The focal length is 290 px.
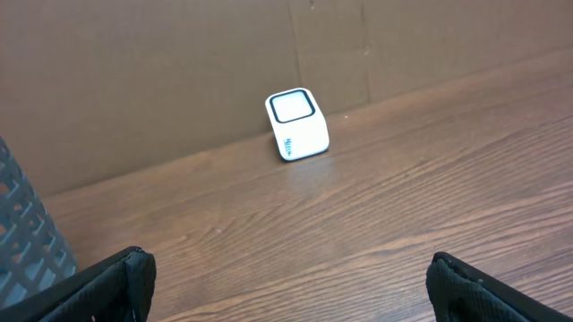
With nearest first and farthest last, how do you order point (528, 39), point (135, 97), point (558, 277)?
1. point (558, 277)
2. point (135, 97)
3. point (528, 39)

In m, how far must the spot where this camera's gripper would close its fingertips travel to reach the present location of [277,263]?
0.255

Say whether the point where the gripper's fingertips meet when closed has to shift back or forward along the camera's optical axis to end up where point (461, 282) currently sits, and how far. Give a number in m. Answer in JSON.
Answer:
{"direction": "back", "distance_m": 0.017}

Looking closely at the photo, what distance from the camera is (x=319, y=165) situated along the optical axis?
1.601 ft

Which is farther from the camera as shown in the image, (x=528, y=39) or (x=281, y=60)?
(x=528, y=39)

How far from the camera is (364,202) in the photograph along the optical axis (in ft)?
1.277

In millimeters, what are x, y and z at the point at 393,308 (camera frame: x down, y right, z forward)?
(134, 97, 265)

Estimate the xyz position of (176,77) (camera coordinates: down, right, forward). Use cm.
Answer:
(-16.5, -21.7, 56.6)

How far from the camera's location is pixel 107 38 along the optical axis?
513 mm

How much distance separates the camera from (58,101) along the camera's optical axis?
549 mm

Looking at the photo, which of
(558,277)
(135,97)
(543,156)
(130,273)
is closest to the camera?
(130,273)

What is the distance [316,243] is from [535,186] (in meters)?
0.276

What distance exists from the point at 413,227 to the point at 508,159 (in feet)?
0.625

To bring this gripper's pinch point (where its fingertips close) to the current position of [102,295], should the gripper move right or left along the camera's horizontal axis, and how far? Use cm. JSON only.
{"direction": "left", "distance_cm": 4.6}

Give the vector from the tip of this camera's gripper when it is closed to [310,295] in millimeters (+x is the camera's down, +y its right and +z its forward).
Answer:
(102, 24, 198)

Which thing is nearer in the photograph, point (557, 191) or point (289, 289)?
point (289, 289)

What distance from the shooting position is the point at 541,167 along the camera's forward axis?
374 mm

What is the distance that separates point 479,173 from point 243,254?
13.05 inches

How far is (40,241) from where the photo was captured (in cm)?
28.5

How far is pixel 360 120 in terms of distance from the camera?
59.8 centimetres

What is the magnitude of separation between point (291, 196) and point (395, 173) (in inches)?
6.20

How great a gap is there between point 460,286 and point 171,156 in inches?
25.28

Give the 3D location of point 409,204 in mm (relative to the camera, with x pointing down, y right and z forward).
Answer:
(54, 156, 371)

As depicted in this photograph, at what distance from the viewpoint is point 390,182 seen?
1.351 feet

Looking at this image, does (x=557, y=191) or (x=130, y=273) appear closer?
(x=130, y=273)

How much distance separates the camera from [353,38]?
0.588 meters

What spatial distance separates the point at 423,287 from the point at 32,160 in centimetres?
73.9
